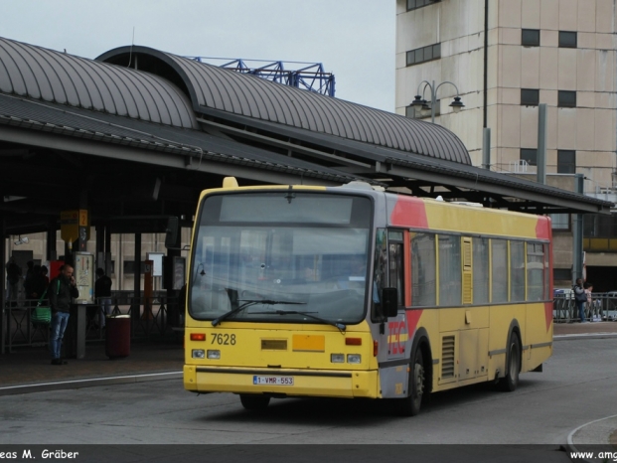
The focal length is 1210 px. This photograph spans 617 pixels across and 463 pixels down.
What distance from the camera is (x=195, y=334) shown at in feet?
44.5

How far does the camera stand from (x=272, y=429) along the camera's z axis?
41.8 ft

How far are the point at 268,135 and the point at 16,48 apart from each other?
25.2 ft

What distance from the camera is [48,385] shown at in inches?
684

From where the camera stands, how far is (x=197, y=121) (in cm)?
2993

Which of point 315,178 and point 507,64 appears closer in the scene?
point 315,178

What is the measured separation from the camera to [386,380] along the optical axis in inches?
524

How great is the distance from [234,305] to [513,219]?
20.8 ft

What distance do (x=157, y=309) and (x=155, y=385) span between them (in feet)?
37.8

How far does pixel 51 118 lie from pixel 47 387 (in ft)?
16.3

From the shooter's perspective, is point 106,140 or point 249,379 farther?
point 106,140

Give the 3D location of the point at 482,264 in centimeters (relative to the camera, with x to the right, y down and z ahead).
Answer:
(244, 47, 1695)

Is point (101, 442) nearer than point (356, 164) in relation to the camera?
Yes

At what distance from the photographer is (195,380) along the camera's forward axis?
13.5 metres

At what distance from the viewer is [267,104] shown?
3296 cm

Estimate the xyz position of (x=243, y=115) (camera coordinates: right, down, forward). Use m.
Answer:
(-1.69, -3.04, 31.68)

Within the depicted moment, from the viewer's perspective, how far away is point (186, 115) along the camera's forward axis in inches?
1160

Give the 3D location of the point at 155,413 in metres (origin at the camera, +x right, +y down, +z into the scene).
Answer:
(-1.81, 2.15, 14.27)

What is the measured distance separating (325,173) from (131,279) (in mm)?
48069

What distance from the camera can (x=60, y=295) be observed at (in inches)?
824

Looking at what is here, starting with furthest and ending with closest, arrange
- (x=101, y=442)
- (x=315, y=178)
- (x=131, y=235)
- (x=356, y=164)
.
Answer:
(x=131, y=235)
(x=356, y=164)
(x=315, y=178)
(x=101, y=442)

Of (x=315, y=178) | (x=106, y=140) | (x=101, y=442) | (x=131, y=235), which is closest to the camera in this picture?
(x=101, y=442)

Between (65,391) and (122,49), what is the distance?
17.0 meters
